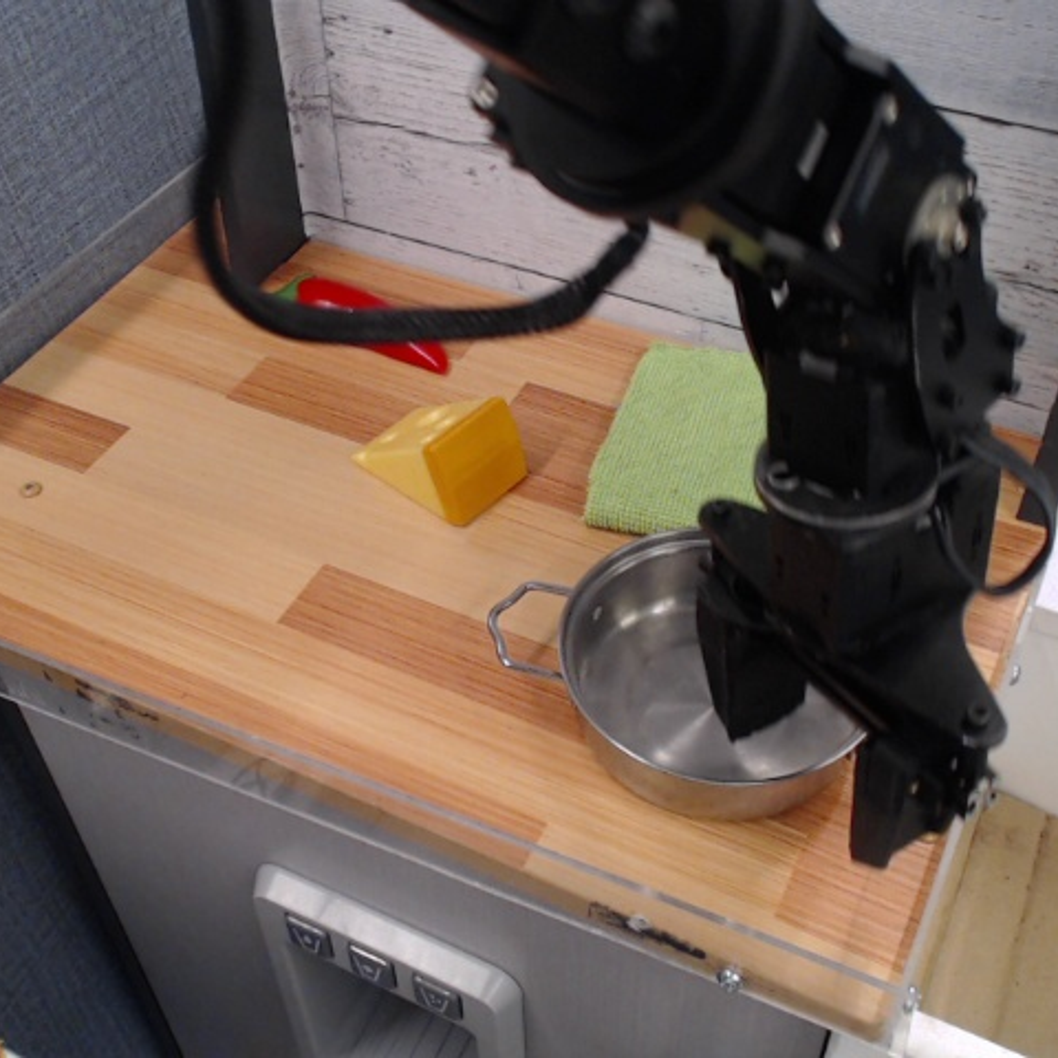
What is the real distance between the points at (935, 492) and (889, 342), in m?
0.042
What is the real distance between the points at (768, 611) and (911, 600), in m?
0.046
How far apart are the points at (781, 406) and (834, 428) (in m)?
0.013
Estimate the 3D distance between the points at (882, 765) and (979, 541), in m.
0.058
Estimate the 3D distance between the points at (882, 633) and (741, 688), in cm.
6.5
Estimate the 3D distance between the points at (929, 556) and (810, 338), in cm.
6.6
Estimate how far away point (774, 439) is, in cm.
29.0
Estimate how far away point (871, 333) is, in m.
0.272
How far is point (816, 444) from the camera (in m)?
0.282
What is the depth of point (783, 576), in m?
0.319
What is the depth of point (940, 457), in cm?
27.6
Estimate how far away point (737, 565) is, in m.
0.343
